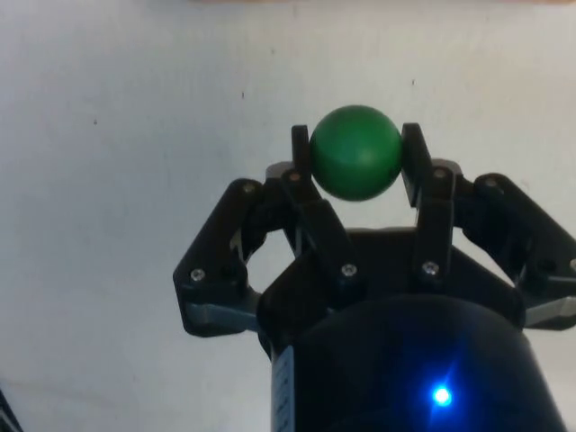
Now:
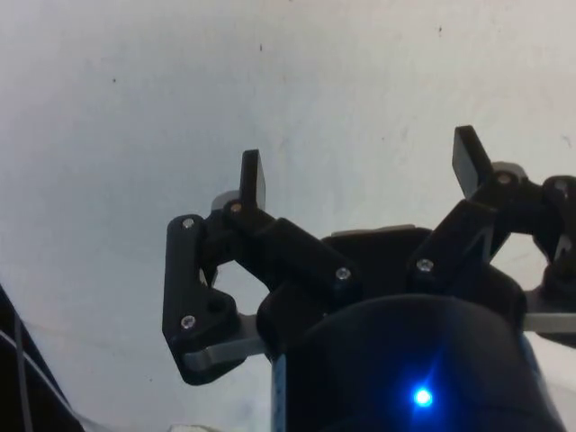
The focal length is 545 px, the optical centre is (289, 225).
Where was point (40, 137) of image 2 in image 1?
[19, 176]
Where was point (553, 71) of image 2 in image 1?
[520, 124]
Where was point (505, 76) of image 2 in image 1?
[475, 128]
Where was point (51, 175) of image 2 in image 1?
[28, 214]
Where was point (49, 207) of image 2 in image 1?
[23, 245]
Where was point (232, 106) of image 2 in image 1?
[217, 149]
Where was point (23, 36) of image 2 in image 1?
[8, 78]
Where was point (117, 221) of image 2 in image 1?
[93, 259]
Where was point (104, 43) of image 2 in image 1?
[92, 87]
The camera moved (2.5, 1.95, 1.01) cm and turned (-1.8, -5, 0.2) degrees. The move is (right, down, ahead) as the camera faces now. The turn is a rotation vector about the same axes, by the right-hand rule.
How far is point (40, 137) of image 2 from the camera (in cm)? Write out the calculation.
Same point in image 1: (19, 176)
Lens distortion: small
With the camera's turn undone = (19, 176) rotated by (1.8, 5, -0.2) degrees = (75, 162)
Disparity in x = 75 - 40 = 35 px
Pixels from centre = 75 - 289 = -214 px
Depth = (focal length · move right - pixels from centre · move ahead) / disparity = (545 · 2.5 - (-214) · 1.01) / 35 = (1362.5 - (-216.14)) / 35 = 1578.64 / 35 = 45.1 cm
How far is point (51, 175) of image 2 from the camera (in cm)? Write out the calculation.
Same point in image 1: (28, 214)
Lens distortion: small
With the camera's turn undone = (28, 214) rotated by (1.8, 5, -0.2) degrees = (84, 198)
Disparity in x = 84 - 51 = 33 px
Pixels from centre = 84 - 289 = -205 px
Depth = (focal length · move right - pixels from centre · move ahead) / disparity = (545 · 2.5 - (-205) · 1.01) / 33 = (1362.5 - (-207.05)) / 33 = 1569.55 / 33 = 47.6 cm
